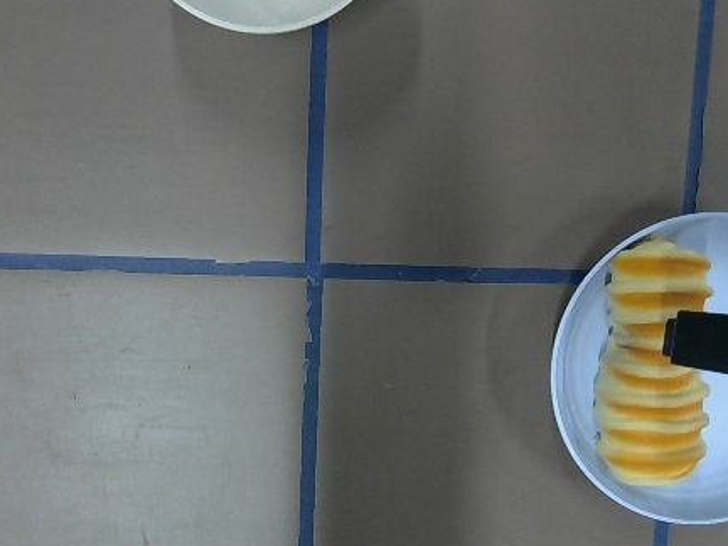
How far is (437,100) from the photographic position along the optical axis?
0.50 meters

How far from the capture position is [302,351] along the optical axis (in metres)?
0.50

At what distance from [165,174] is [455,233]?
7.35 inches

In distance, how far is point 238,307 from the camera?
494 mm

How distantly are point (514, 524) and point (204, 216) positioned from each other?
0.946 ft

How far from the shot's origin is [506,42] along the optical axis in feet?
1.64

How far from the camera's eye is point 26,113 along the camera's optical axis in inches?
18.61

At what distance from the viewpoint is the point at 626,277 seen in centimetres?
49.2

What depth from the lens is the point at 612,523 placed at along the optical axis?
532 mm

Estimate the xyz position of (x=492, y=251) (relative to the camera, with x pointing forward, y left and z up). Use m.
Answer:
(0.509, -0.083, 0.013)

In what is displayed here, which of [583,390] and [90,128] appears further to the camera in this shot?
[583,390]

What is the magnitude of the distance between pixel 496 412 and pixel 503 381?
0.068 ft

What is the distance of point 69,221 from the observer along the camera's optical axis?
1.572ft

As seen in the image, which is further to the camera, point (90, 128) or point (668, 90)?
point (668, 90)

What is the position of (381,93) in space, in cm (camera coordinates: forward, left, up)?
(49.5, -1.1, 11.2)

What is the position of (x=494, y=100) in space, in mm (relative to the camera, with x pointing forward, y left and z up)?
(502, -82, 109)

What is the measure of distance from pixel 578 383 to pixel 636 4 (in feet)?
0.79

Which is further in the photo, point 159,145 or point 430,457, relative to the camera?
point 430,457

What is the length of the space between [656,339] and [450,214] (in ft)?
0.48

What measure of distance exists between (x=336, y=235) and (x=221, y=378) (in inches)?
4.63

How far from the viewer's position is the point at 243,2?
45.9 centimetres
